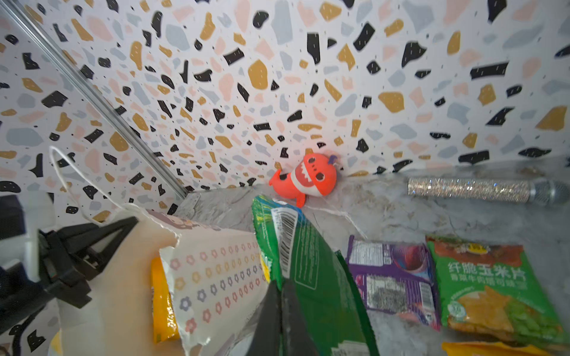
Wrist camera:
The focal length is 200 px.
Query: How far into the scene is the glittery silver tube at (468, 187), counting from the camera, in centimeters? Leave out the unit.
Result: 40.5
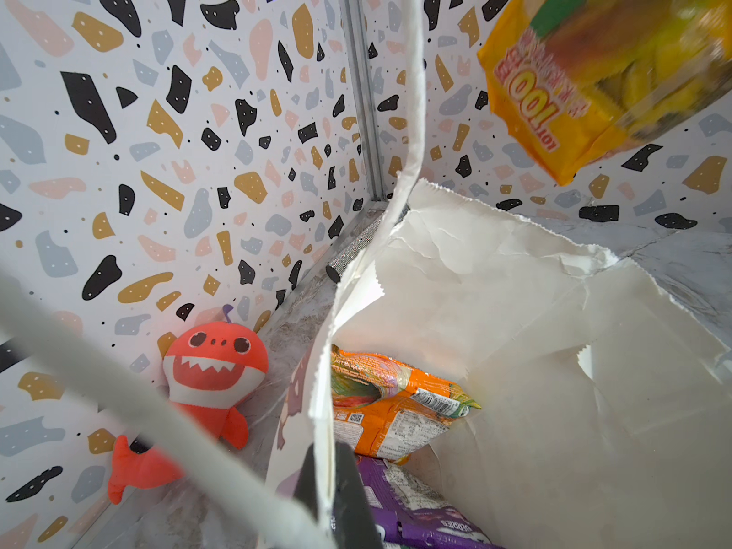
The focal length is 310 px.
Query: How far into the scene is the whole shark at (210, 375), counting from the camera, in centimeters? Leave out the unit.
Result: 34.1
